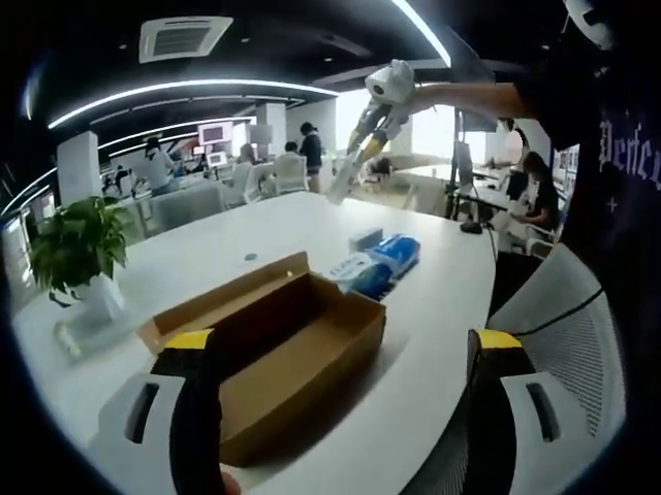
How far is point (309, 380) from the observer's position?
18.1 cm

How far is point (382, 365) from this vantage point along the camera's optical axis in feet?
0.937

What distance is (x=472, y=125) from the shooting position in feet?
4.512

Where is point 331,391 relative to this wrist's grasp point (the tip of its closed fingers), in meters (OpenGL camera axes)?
(-0.009, -0.139, -0.100)

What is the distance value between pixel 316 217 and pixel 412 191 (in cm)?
181.0

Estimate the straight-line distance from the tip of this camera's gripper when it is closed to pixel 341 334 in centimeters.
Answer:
24.8

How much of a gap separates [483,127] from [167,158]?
3.270 m

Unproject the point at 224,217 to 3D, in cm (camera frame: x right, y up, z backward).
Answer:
(-56.6, 10.7, -96.5)

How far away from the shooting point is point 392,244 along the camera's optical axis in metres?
0.517

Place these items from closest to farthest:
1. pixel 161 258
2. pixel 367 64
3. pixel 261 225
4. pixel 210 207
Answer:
pixel 161 258 → pixel 261 225 → pixel 210 207 → pixel 367 64

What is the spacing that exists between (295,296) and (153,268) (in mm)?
556

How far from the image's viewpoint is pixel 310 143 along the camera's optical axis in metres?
3.361

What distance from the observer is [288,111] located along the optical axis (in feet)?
20.231

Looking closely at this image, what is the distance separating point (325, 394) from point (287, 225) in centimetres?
67.8

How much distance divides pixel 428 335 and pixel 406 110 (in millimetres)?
401

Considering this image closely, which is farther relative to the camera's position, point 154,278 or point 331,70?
point 331,70

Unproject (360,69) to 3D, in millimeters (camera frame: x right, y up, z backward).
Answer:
(461, 3755, -3772)

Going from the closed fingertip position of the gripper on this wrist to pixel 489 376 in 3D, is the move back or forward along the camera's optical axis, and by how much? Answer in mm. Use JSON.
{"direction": "back", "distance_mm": 66}

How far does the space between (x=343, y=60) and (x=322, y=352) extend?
525.1 cm

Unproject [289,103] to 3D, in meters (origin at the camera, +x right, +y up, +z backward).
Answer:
(-1.585, 4.259, -5.816)

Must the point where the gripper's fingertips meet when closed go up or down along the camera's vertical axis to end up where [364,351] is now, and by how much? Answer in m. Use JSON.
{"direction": "down", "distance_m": 0.097}

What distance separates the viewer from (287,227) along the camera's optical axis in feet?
2.640

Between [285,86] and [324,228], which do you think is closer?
[324,228]

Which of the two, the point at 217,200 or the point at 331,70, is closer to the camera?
the point at 217,200

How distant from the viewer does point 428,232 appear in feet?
2.432

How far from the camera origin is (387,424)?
0.641 ft

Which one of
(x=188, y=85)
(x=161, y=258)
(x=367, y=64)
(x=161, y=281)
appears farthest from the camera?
(x=367, y=64)
